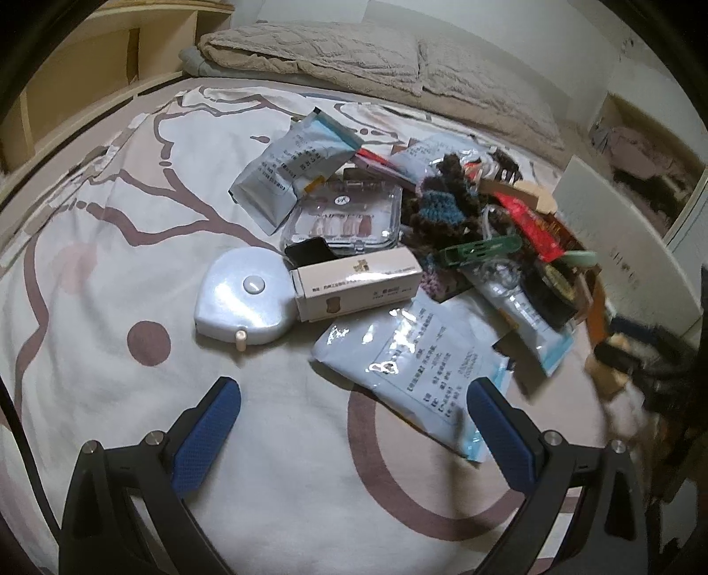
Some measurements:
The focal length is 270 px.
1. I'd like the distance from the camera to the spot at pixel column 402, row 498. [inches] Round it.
Roughly 4 inches
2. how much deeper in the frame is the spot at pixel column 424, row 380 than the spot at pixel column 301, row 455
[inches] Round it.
Roughly 1 inch
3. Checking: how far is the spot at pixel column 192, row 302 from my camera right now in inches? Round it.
Roughly 5 inches
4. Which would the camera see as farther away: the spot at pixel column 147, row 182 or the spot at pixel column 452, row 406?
The spot at pixel column 147, row 182
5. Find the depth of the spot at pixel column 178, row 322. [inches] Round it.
Roughly 4 inches
